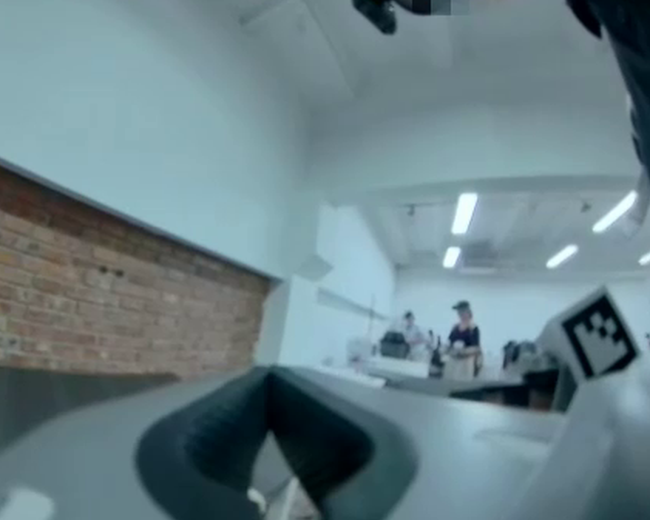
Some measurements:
### Which is more close to camera, the surface at (x=178, y=201) or the surface at (x=391, y=224)?
The surface at (x=178, y=201).

### The surface at (x=365, y=344) closer than the surface at (x=459, y=142)? True or false?
False.

### Out of the surface at (x=216, y=158) and the surface at (x=433, y=130), which one is the farther away?
The surface at (x=433, y=130).

### Taking depth into account, what's the distance between the surface at (x=178, y=201) and the surface at (x=433, y=130)? Measure in m.
1.78 m.

